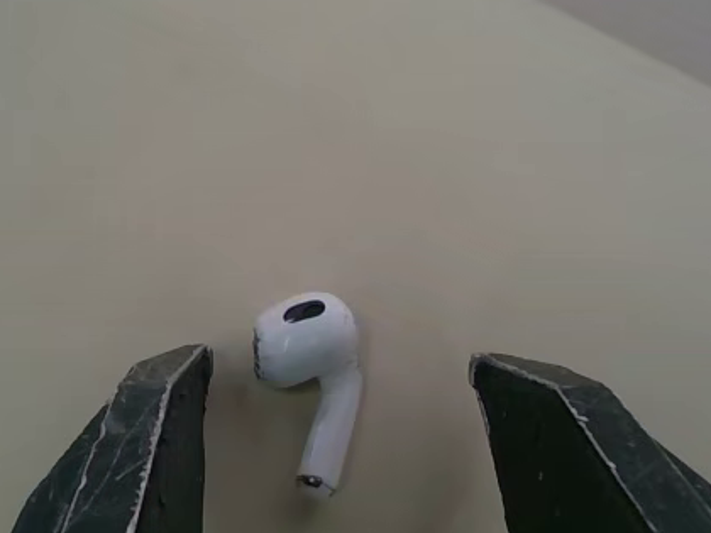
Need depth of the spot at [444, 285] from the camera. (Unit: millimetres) 106 mm
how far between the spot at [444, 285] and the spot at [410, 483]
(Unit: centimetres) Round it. 3 cm
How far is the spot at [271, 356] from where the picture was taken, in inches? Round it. 4 in
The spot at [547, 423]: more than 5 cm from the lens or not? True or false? true
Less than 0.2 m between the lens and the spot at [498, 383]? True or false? true
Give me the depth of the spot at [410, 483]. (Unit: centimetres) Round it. 10 cm
